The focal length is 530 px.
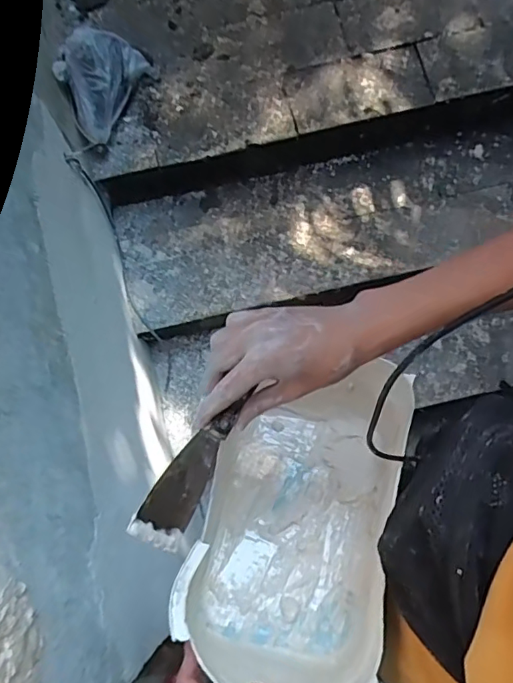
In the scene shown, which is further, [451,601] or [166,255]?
[166,255]

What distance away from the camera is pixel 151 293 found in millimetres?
1178

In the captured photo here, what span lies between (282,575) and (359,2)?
119.3 centimetres

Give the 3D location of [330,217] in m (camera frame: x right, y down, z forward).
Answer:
(0.170, -0.284, 1.223)

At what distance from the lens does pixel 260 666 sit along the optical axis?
0.52 m

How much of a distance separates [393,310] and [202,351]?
3.038 feet

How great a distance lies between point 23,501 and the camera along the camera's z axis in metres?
0.47

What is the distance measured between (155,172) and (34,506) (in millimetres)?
808

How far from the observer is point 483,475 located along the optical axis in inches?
13.94

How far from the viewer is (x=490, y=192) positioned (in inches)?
48.00

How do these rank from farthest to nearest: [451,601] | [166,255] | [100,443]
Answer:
[166,255]
[100,443]
[451,601]

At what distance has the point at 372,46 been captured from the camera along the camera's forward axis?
1.17 m

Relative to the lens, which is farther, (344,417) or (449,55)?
(449,55)

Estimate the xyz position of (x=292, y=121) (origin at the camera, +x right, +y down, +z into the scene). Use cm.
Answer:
(7.6, -47.2, 114.2)

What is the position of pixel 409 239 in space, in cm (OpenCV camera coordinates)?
(34.4, -23.0, 119.8)

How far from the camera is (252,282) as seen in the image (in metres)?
1.19

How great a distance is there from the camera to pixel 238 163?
1230 millimetres

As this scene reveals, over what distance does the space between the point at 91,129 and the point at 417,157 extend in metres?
0.73

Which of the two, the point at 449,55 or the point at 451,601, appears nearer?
the point at 451,601

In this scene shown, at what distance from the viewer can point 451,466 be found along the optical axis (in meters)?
0.36

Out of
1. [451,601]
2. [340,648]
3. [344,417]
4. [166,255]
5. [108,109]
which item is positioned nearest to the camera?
[451,601]

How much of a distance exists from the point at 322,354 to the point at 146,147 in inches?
35.23

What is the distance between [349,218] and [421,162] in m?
0.22
